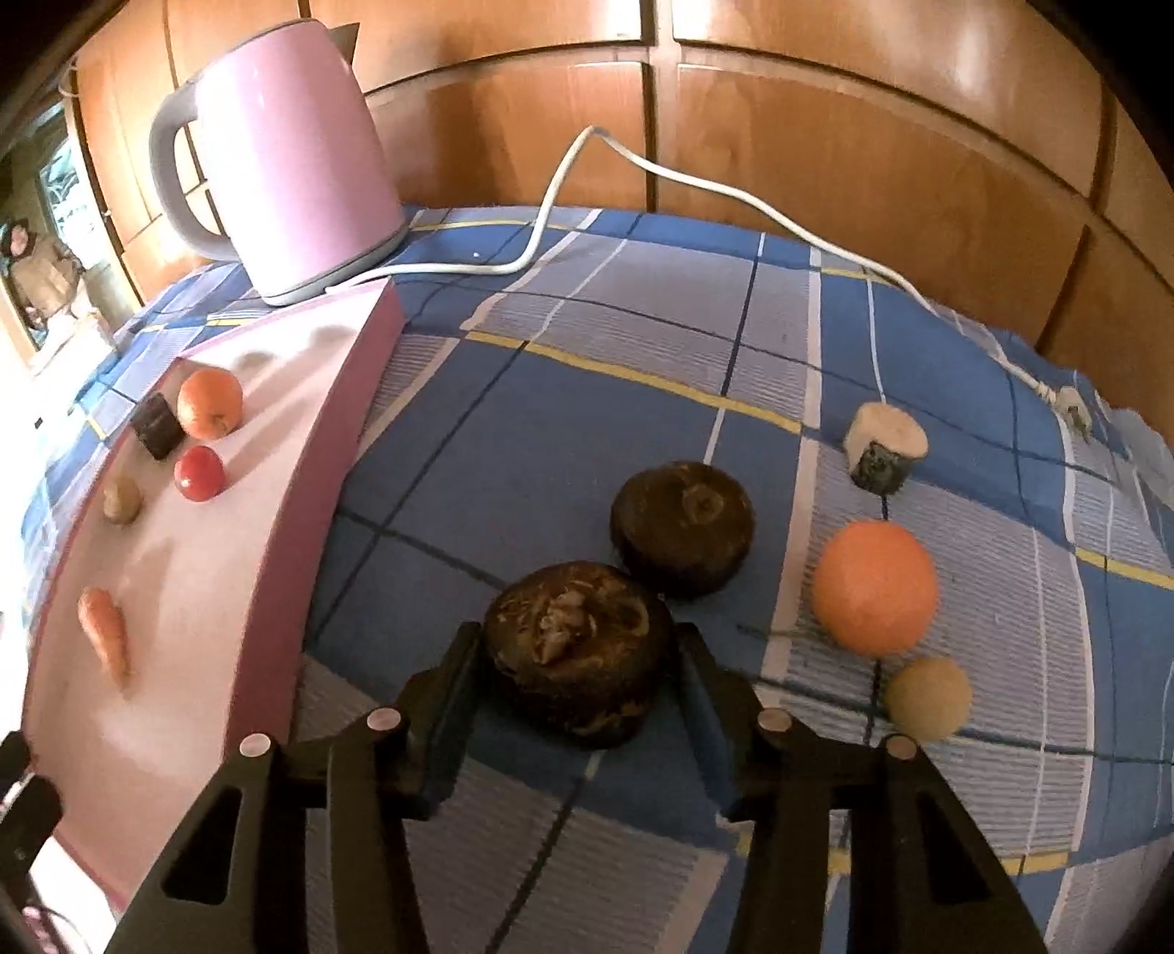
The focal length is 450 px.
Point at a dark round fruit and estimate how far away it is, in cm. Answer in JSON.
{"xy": [580, 654], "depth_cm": 10.0}
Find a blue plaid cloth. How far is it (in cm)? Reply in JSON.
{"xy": [588, 368], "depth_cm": 19.7}
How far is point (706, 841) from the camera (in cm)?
9.3
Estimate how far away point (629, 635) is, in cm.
10.4
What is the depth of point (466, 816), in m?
0.099
